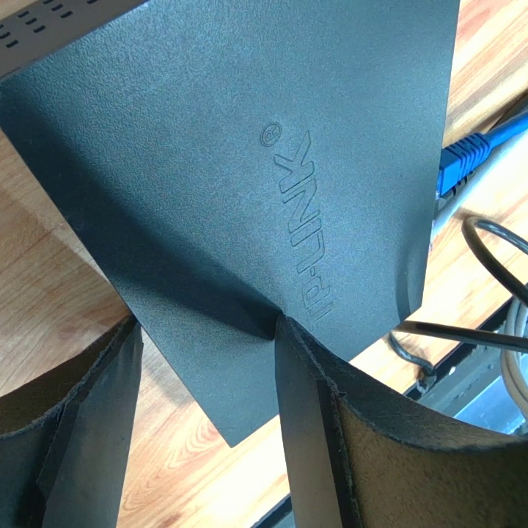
The lateral offset of the blue plug at pixel (463, 162) from the gripper fingertips is ninety-seven millimetres to the right.
